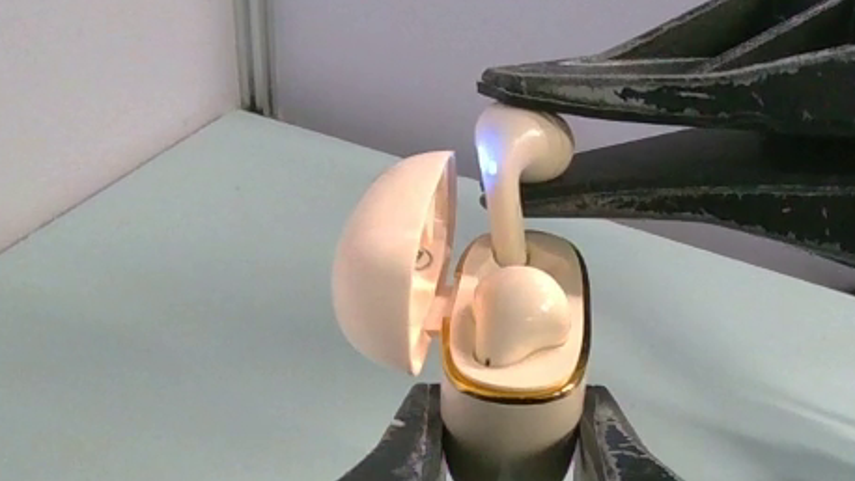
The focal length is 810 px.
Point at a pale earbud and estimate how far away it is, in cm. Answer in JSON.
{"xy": [521, 301], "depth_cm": 11.9}
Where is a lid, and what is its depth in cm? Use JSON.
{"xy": [394, 245], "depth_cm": 11.4}
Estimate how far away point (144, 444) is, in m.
0.527
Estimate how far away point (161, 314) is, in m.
0.626
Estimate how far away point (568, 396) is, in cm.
11.8
